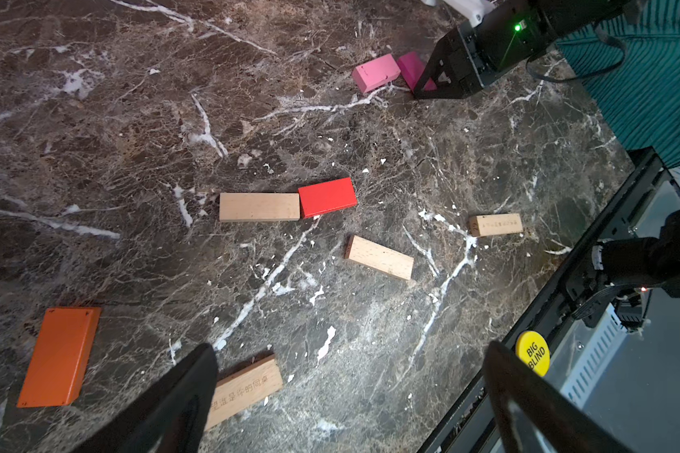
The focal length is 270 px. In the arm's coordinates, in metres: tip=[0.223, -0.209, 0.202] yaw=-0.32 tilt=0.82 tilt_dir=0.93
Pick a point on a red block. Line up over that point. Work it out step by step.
Red block: pixel (326, 197)
Spot straight below the gripper: (284, 314)
Error right in the picture: about 0.035 m
Error up in the picture: about 0.110 m
Picture right, in the arm's axes = (cos(yaw), sin(yaw)) = (cos(-0.32), sin(-0.32)) = (0.949, -0.315)
Picture up, in the arm's axes = (-sin(yaw), cos(yaw)) = (0.315, 0.949)
Move = error right * picture right + error up * picture up = 0.035 * (0.949, -0.315) + 0.110 * (0.315, 0.949) = (0.068, 0.093) m
Goal = tip + move = (0.223, -0.209) + (0.068, 0.093) = (0.291, -0.116) m
Length of the move = sqrt(0.068^2 + 0.093^2) = 0.115 m
Lined up before the move (within 0.02 m)? 0.115 >= 0.02, so no
